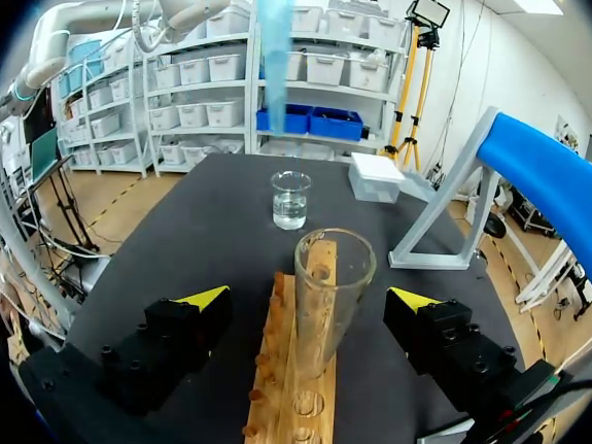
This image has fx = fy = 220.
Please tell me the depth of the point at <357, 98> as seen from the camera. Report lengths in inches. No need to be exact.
74 inches.
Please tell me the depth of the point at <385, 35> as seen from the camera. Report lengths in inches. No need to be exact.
42 inches.
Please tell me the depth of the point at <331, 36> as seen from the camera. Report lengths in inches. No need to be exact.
45 inches.
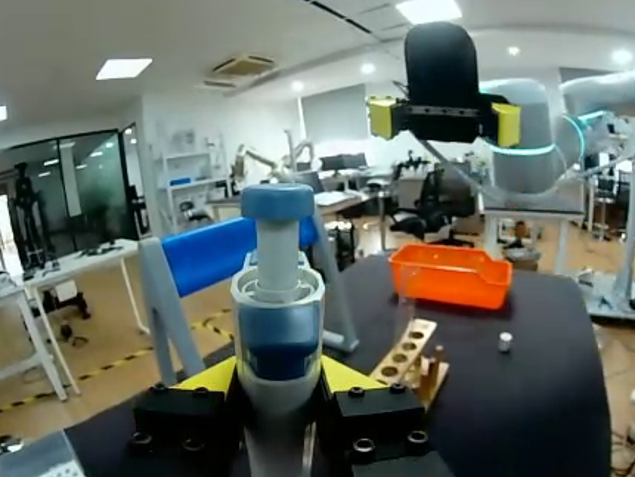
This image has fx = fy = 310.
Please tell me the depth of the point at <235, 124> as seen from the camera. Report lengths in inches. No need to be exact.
217 inches.
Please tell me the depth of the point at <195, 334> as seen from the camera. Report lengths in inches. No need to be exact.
80 inches.
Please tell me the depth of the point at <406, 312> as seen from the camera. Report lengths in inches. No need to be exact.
18 inches.
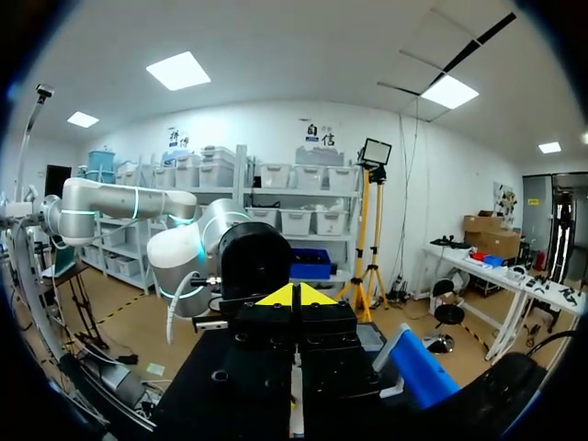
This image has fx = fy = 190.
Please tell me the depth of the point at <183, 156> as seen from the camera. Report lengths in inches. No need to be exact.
70 inches.
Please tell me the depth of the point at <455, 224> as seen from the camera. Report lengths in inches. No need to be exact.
93 inches.
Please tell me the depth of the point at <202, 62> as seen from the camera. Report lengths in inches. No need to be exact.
52 inches.
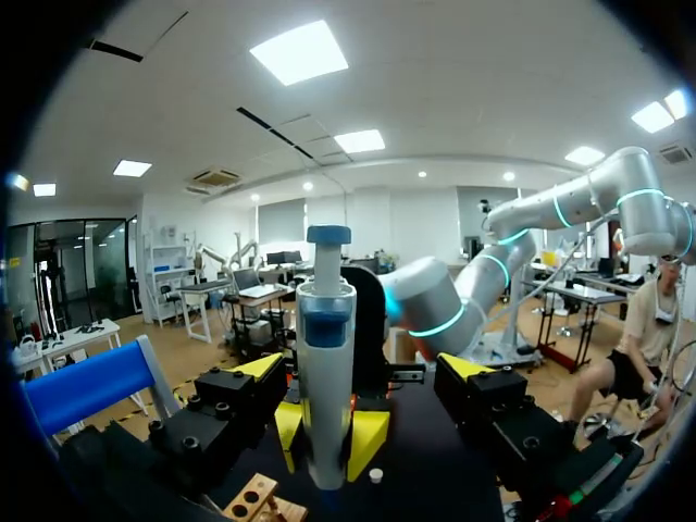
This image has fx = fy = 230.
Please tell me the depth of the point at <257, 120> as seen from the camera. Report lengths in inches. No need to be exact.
77 inches.
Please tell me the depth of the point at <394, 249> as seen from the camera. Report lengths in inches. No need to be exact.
203 inches.
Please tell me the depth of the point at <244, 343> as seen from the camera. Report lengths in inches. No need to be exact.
90 inches.
